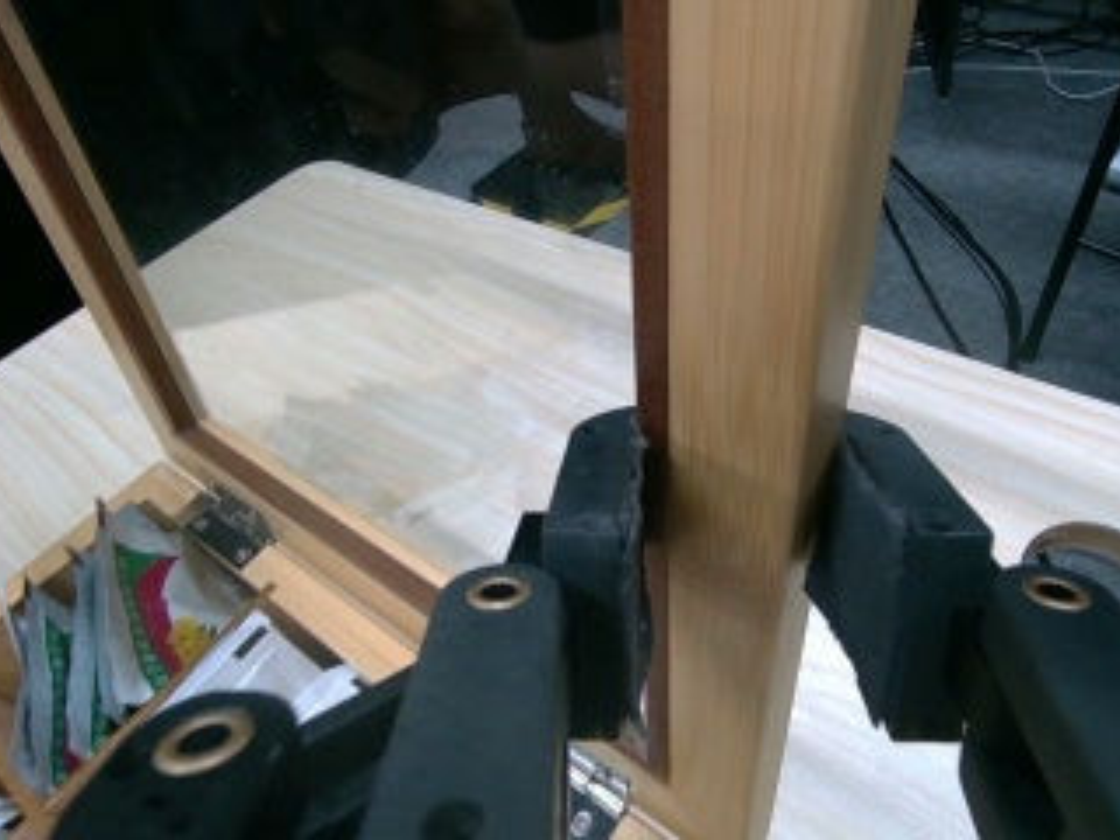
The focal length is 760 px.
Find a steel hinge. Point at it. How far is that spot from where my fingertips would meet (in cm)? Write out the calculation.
Where the fingertips would meet: pixel (723, 463), depth ≈ 11.2 cm
Steel hinge: pixel (229, 530), depth ≈ 23.6 cm
Ahead = object depth − fingertip depth = 23.6 − 11.2 = 12.4 cm
Right of the fingertips ≈ -14.4 cm
Down from the fingertips ≈ 2.8 cm
Straight-line distance = √(ahead² + right² + down²) = √(12.4² + (-14.4)² + 2.8²) = 19.2 cm
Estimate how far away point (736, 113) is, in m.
0.065
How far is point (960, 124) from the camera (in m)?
1.581
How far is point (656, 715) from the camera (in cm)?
13.5
